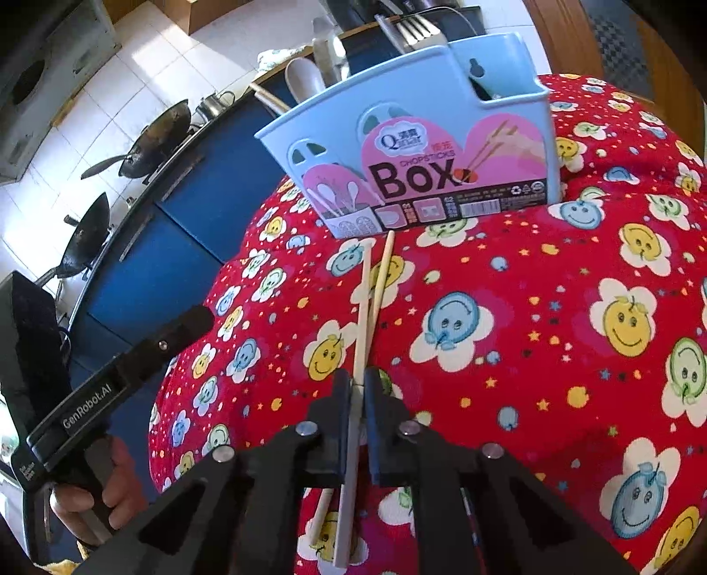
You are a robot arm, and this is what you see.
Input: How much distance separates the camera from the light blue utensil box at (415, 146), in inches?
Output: The light blue utensil box at (415, 146) sits about 5.2 inches away.
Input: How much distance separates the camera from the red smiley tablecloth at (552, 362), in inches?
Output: The red smiley tablecloth at (552, 362) sits about 3.4 inches away.
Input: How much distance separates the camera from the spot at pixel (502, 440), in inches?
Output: The spot at pixel (502, 440) sits about 3.3 inches away.
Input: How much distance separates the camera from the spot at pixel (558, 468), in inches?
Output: The spot at pixel (558, 468) sits about 2.5 inches away.
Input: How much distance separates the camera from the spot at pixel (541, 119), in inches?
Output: The spot at pixel (541, 119) sits about 3.6 inches away.
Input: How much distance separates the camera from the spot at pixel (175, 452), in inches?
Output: The spot at pixel (175, 452) sits about 7.3 inches away.
